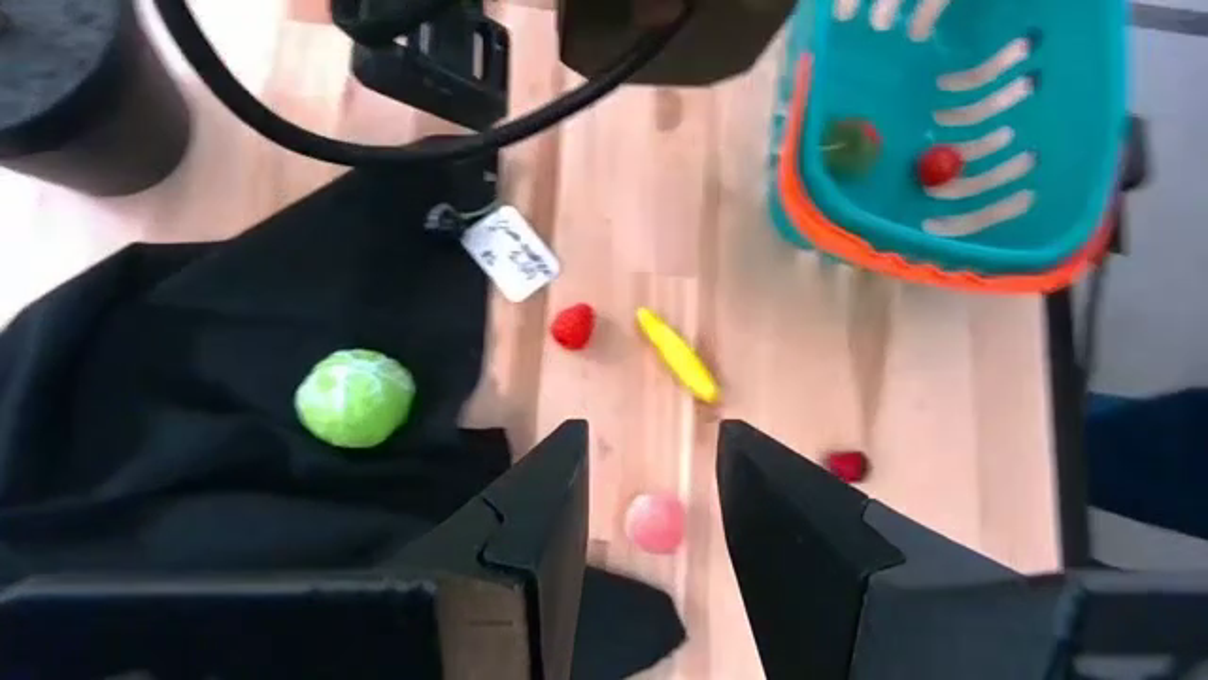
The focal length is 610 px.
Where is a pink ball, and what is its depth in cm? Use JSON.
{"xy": [655, 518], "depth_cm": 32.5}
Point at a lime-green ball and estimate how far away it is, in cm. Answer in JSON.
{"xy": [353, 395], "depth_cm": 28.8}
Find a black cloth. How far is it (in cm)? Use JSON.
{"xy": [170, 475], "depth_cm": 27.8}
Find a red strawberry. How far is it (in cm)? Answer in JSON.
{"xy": [572, 327], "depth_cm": 33.6}
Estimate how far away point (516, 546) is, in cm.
6.2
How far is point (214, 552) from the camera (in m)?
0.28
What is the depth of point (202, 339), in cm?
31.3
